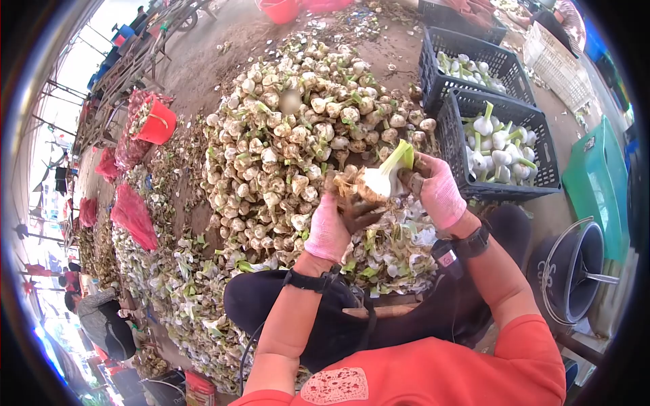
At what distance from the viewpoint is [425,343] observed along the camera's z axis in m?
0.244

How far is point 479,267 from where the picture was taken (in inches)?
9.70

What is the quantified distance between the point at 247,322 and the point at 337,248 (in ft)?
0.673

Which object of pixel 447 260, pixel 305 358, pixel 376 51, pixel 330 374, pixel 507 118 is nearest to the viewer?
pixel 330 374

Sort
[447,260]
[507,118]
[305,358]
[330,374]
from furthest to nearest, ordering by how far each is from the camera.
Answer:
[507,118]
[305,358]
[447,260]
[330,374]

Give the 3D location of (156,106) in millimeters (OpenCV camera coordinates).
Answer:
(-967, -534, 786)

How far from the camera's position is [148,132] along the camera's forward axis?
804 mm

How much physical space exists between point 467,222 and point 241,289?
1.220ft

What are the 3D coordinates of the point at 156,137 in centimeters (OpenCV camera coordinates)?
(-100.5, -37.2, 87.6)

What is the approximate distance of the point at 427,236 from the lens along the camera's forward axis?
22.78 inches

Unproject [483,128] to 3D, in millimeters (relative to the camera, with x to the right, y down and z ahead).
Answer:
(465, -212, 462)

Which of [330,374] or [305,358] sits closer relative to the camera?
[330,374]

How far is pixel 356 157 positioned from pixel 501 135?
0.506 meters

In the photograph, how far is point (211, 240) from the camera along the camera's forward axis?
0.811 m

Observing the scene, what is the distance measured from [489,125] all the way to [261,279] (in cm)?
71.5

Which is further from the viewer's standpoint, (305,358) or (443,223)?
(305,358)

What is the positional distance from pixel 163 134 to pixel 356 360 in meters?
1.350

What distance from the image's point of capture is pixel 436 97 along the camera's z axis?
574mm

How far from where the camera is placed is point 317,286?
0.287 meters

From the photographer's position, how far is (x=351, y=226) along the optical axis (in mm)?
339

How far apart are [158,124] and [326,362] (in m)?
1.323

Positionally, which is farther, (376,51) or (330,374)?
(376,51)

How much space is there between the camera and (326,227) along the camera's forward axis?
0.280m
